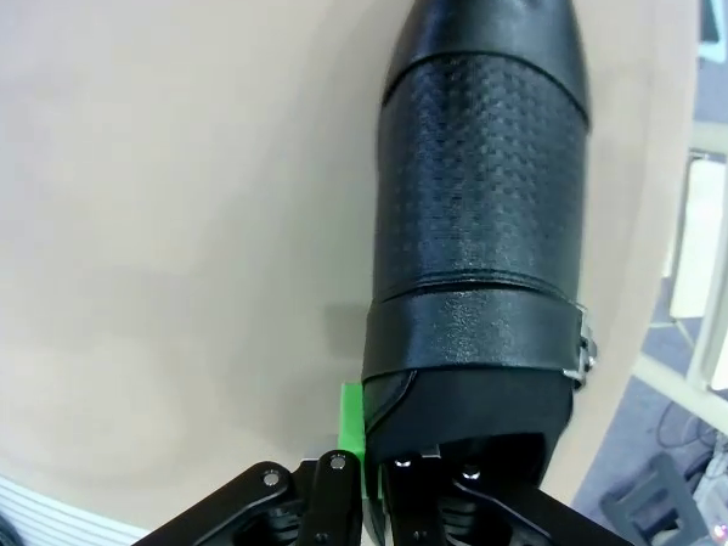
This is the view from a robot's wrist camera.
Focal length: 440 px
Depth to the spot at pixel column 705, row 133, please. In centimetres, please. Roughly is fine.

46 centimetres

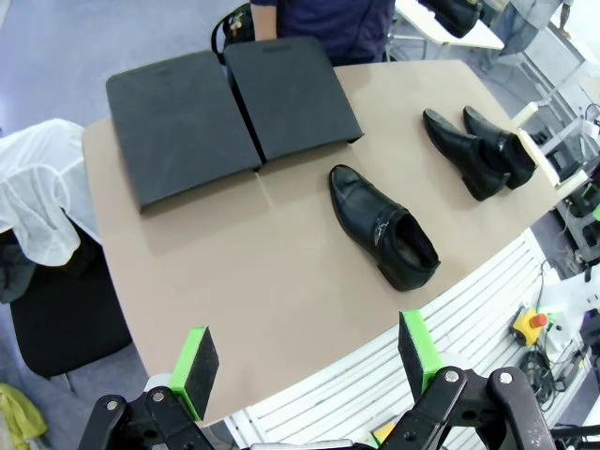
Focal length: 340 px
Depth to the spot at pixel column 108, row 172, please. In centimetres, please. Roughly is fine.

54 centimetres

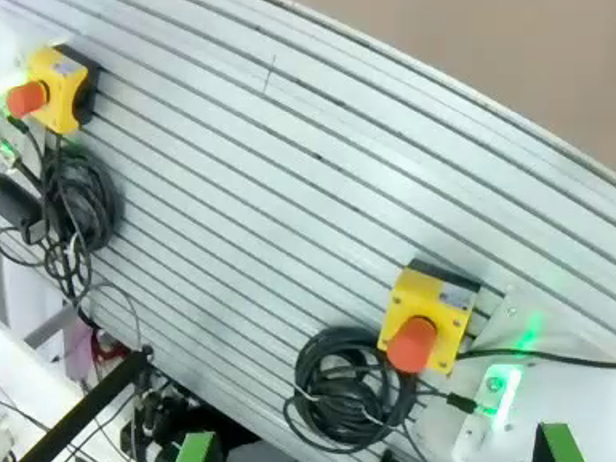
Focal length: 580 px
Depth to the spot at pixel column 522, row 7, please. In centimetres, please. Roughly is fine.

29 centimetres

